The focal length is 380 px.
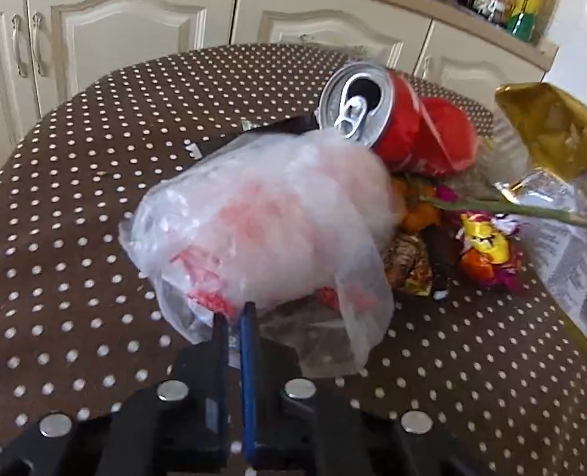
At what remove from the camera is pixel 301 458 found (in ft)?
0.22

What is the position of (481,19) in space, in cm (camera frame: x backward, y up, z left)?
(-70.8, 50.5, -47.9)

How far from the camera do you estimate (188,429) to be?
0.225ft

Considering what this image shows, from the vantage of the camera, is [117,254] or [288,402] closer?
[288,402]

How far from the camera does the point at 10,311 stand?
4.72 inches

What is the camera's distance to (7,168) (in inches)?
6.79

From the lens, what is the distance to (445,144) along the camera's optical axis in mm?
188

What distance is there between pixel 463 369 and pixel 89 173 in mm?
221

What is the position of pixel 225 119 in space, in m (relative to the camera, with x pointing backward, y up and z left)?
(-0.253, 0.084, 0.046)

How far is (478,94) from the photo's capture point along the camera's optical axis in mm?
812

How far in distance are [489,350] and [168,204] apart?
17.0 cm

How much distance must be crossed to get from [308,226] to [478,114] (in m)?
0.39

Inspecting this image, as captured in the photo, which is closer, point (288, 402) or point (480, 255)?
point (288, 402)

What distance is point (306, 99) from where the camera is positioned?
304 mm

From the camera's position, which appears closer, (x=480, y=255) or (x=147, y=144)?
(x=480, y=255)

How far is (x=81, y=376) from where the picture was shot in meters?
0.12

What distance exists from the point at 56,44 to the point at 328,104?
65.9cm

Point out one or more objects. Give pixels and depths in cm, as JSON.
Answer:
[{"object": "desk", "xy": [56, 277], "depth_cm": 13.8}]
